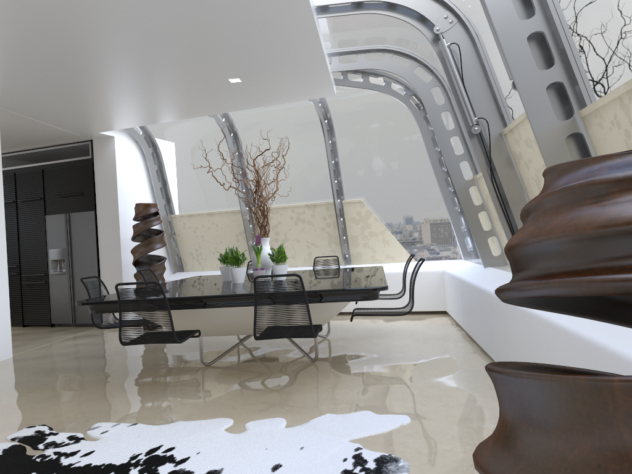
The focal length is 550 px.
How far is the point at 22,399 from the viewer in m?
4.38

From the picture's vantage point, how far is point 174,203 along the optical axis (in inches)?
368

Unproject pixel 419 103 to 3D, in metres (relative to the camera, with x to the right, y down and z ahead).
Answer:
(1.41, -1.82, 7.48)

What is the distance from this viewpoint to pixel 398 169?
26.1 feet

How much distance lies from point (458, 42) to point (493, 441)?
4.11m

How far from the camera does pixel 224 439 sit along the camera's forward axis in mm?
3167

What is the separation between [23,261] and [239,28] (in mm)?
6514

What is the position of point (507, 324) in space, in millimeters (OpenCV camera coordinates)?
(1387, 639, 3975)

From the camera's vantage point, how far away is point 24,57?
484cm

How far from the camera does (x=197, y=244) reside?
937 cm

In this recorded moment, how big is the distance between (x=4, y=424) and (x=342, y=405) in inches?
90.9

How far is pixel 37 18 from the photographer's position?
4.07 meters

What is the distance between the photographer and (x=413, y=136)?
25.4 feet

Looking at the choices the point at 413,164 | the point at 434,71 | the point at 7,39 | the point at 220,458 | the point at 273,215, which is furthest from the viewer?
the point at 273,215

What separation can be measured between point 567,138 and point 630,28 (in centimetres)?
80

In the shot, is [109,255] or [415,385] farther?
[109,255]

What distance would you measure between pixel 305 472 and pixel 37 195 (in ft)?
25.8

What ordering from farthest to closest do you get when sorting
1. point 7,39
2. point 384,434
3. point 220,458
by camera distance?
point 7,39 > point 384,434 > point 220,458

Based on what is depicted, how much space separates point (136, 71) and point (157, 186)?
3.89 m

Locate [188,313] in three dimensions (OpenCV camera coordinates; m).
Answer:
(-1.08, 0.65, 4.63)

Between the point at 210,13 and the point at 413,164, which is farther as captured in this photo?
the point at 413,164

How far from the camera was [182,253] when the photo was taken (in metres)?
9.53
